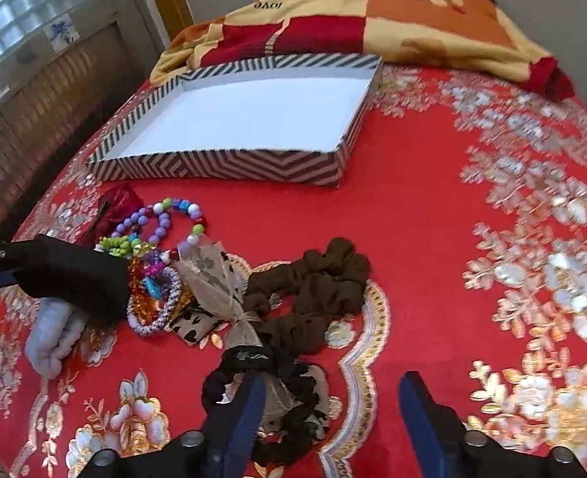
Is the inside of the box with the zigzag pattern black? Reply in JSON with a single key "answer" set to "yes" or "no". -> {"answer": "no"}
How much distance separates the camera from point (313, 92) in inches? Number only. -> 14.3
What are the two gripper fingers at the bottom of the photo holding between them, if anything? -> The gripper isn't holding anything; its fingers are open.
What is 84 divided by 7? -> 84 divided by 7 is 12.
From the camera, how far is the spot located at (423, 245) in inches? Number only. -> 7.8
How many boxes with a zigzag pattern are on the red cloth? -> Just one
